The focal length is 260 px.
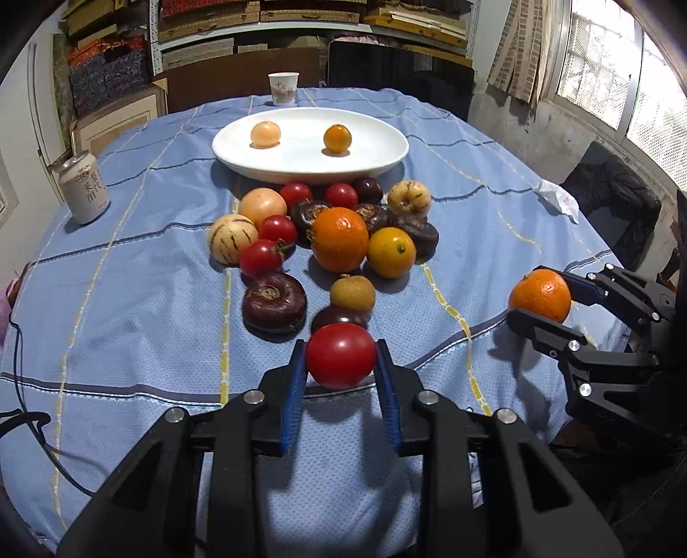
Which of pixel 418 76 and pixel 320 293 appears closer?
pixel 320 293

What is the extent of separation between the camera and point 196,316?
165 millimetres

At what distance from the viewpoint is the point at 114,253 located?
197mm

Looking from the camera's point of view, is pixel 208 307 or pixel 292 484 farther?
pixel 208 307

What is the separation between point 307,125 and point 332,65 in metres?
1.097

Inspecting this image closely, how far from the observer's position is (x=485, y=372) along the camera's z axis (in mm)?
145

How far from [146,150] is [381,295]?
0.509 metres

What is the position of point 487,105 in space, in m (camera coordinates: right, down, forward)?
(1.005, -1.213, 1.289)

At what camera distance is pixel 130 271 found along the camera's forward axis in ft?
0.605

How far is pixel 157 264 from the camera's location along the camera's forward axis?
19.1cm

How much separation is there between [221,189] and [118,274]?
0.486ft

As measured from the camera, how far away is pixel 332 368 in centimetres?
10.5

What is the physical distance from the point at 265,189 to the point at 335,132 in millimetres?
141

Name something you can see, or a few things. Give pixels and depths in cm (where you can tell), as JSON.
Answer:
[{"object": "small orange fruit", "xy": [337, 138], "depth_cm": 29.5}, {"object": "white plate", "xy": [374, 159]}, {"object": "red tomato", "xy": [340, 355], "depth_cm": 10.6}, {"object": "cable", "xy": [51, 453]}, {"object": "paper cup", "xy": [284, 88], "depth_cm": 48.1}, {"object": "pale peach-coloured fruit", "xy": [265, 133], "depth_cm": 30.5}]

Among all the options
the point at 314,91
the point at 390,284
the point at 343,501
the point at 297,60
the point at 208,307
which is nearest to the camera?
the point at 343,501

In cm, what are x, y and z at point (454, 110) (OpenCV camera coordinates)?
(78.1, -118.0, 140.0)

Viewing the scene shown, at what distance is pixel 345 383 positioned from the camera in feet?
0.355

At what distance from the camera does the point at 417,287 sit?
19.5 cm
